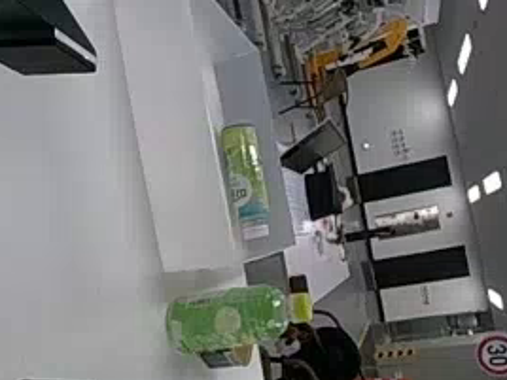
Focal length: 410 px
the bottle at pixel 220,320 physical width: 5.7 cm
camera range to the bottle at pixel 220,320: 42.9 cm
